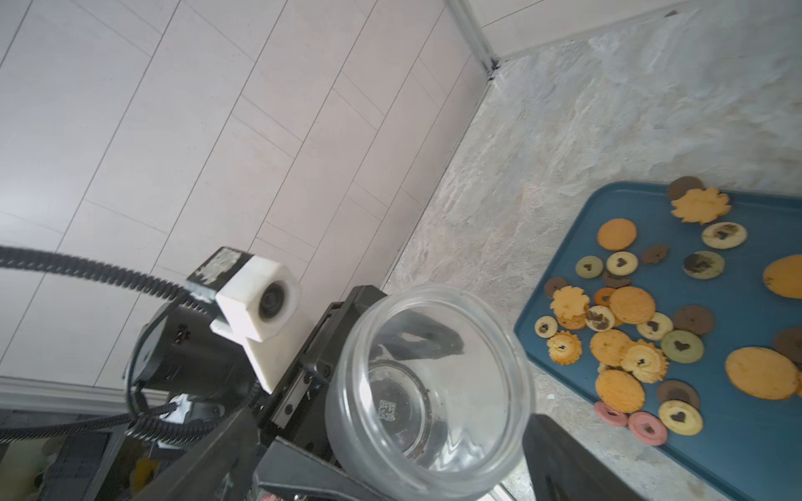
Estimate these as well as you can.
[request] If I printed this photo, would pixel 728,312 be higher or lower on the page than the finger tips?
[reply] In the photo, pixel 728,312 appears higher than the finger tips.
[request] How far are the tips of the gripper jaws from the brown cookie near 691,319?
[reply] I estimate 39.5 centimeters.
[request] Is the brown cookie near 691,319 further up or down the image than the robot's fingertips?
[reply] In the image, the brown cookie near 691,319 appears further up.
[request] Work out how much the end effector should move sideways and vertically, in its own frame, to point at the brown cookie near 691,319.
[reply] It's 33.1 centimeters right and 9.8 centimeters down.
